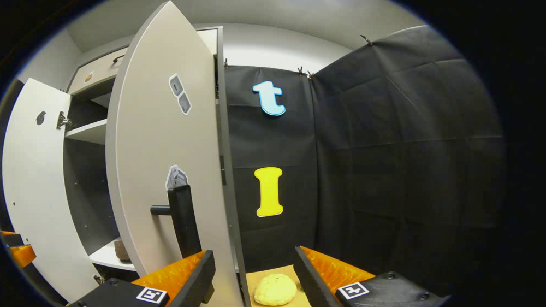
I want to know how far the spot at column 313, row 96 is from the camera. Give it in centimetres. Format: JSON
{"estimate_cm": 122.3}
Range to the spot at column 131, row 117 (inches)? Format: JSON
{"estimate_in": 4.4}
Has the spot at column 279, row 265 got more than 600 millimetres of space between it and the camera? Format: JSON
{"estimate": true}
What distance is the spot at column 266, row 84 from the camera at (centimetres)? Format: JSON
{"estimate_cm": 114.1}
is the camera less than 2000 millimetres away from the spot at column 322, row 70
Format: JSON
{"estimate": true}
